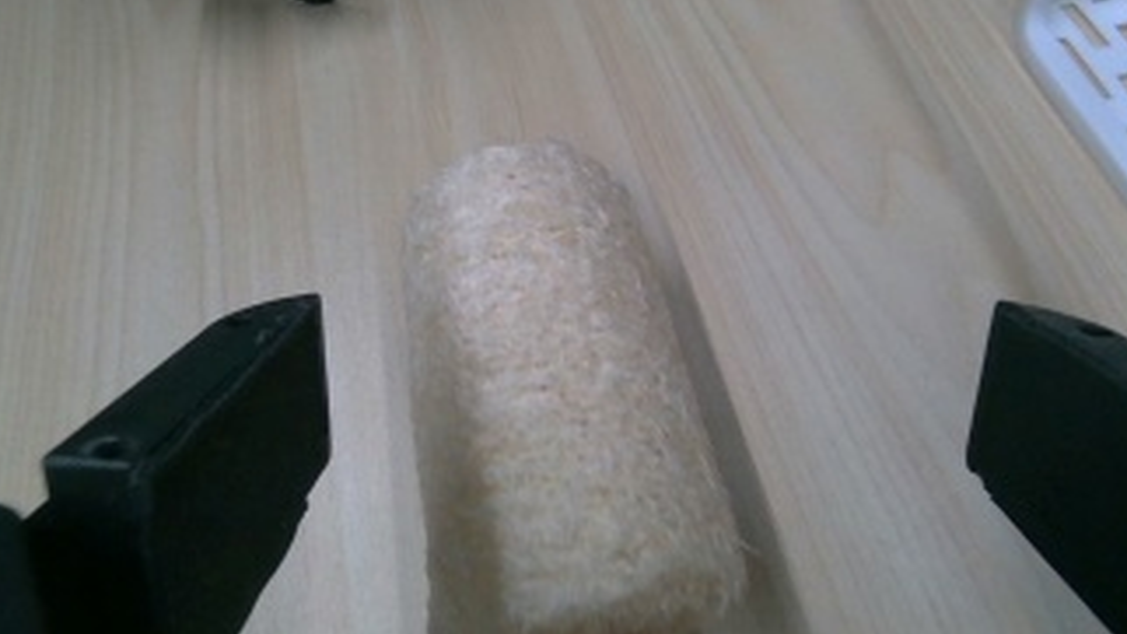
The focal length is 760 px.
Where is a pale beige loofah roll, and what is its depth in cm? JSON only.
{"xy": [586, 558], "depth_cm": 9.9}
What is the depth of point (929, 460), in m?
0.151
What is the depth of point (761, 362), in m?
0.163
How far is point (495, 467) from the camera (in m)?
0.108
